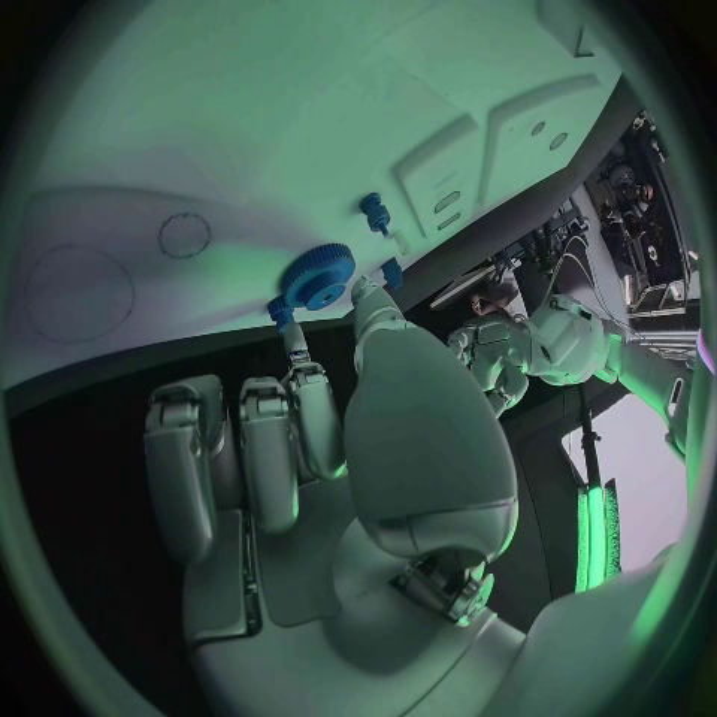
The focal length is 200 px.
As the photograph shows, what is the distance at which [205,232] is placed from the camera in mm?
68

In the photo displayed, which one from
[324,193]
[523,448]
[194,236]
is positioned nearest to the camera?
[194,236]

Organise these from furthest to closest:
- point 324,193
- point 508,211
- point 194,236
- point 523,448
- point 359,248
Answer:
point 523,448 → point 508,211 → point 359,248 → point 324,193 → point 194,236

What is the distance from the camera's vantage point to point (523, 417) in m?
2.310

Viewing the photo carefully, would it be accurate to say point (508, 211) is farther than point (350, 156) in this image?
Yes

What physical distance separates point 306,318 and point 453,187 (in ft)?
0.617

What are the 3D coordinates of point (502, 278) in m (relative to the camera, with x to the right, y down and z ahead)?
(1.093, -0.466, 1.189)

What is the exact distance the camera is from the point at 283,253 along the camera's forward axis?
114mm

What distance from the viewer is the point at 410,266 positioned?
26.6 cm

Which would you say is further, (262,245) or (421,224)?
(421,224)

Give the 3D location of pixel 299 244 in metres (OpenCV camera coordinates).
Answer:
(-0.034, -0.057, 0.116)

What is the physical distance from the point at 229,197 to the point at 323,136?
42mm

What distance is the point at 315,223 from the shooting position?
0.348 feet

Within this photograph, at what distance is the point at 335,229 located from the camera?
0.396 ft

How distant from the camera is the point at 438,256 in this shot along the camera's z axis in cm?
27.8

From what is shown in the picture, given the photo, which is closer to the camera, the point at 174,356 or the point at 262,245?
the point at 262,245

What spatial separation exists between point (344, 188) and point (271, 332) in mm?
163

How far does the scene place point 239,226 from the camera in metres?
0.078

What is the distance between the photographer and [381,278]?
24.8 cm

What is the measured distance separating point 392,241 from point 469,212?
9.0 cm

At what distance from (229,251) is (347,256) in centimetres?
8.2

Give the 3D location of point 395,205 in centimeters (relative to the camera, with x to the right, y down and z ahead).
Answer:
(2.9, -8.5, 12.3)

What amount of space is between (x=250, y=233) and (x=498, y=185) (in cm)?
20.5
